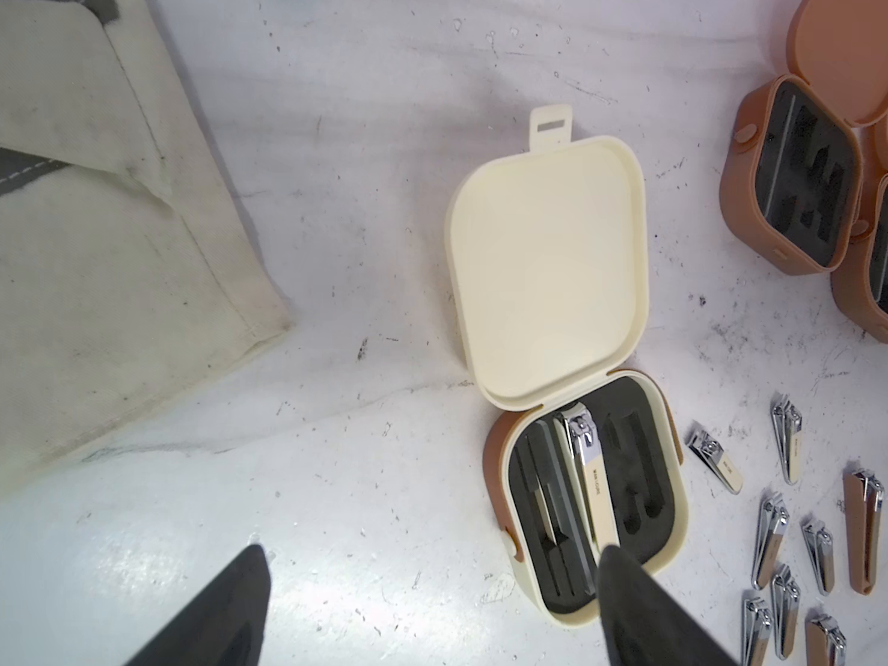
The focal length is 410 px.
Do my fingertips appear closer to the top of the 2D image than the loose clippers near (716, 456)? no
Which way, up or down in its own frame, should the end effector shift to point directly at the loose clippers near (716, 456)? down
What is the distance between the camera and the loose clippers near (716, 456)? 9.9 inches
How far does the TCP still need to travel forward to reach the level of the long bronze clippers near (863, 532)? 5.8 inches
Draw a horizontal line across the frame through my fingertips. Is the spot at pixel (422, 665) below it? yes
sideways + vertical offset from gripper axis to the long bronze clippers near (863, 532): right by 12.5 inches / down by 6.7 inches
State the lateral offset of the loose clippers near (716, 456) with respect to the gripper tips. right by 6.7 inches
